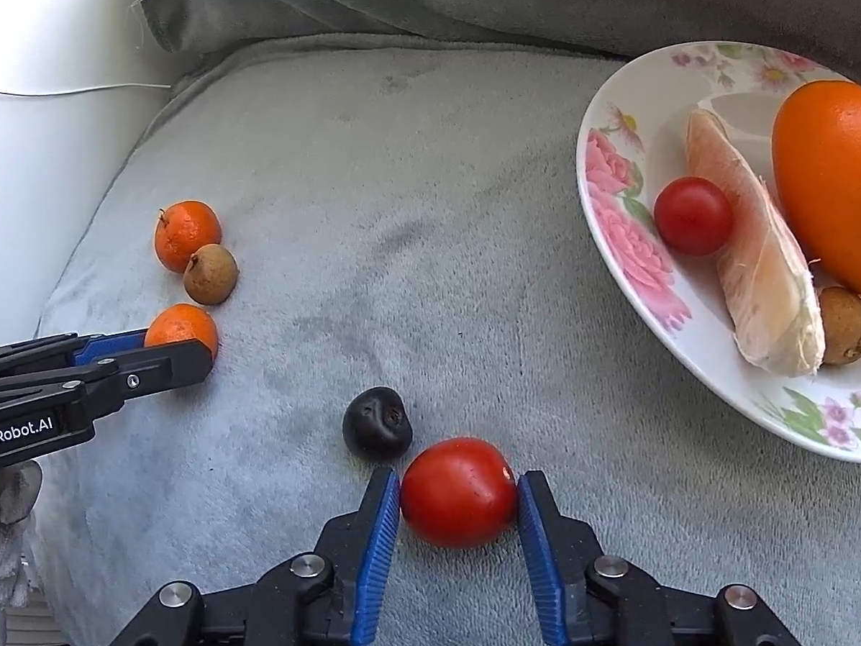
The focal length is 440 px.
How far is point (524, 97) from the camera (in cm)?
18.3
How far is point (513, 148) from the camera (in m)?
0.17
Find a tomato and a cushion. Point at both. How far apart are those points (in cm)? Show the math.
Tomato: at (458, 502), depth: about 10.9 cm
Cushion: at (379, 203), depth: about 18.3 cm
Difference across the image: about 11.2 cm
Depth difference = 18.3 - 10.9 = 7.4 cm
Straight-line distance = sqrt(difference across the image^2 + depth difference^2) = sqrt(11.2^2 + 7.4^2) = 13.4 cm
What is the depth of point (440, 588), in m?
0.12
